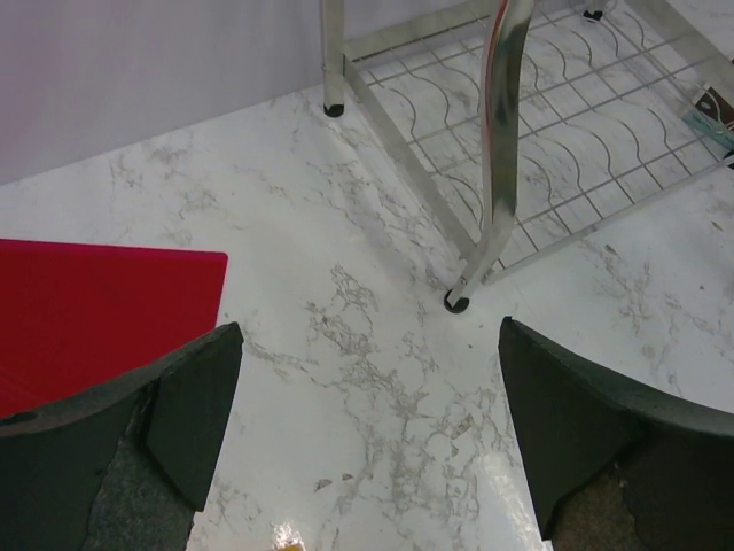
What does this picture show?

An open gripper over a white marbled surface, with a flat red item on one side and a metal wire rack on the other.

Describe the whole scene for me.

Two dark gripper fingers reach in from the bottom corners over a shiny white surface with grey marble veining. A flat red item lies on the left, and a silver metal rack with a wire grid shelf stands at the upper right. A plain pale backdrop runs along the top left.

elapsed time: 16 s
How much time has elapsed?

16 s have elapsed.

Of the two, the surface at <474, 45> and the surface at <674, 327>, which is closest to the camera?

It looks like the surface at <674, 327> is nearer.

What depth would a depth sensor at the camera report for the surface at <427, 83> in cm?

Estimated at 53.0cm.

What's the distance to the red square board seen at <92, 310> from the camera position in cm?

I'd say 40.4cm.

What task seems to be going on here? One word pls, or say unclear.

Unclear

